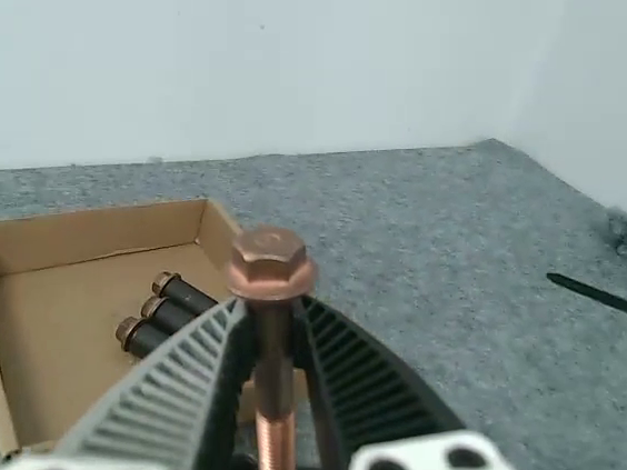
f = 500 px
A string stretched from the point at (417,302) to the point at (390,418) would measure 14.6 inches.
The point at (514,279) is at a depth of 19.8 inches.
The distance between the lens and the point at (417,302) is 17.5 inches.
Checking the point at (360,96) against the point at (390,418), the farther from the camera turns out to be the point at (360,96).
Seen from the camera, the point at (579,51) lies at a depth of 28.4 inches.
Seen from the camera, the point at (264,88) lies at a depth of 23.8 inches.
